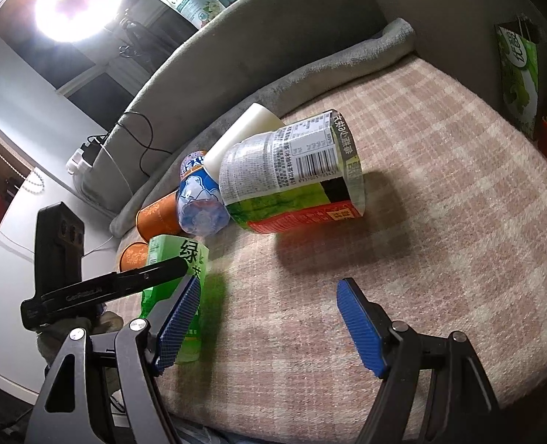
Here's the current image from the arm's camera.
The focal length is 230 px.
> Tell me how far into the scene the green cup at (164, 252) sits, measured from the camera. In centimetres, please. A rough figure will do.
19cm
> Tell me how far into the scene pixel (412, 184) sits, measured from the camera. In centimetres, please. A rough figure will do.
15cm
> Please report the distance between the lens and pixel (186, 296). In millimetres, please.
98mm
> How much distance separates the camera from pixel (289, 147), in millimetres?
138mm
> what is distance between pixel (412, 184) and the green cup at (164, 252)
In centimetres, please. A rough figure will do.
22cm
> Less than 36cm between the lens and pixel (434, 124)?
Yep
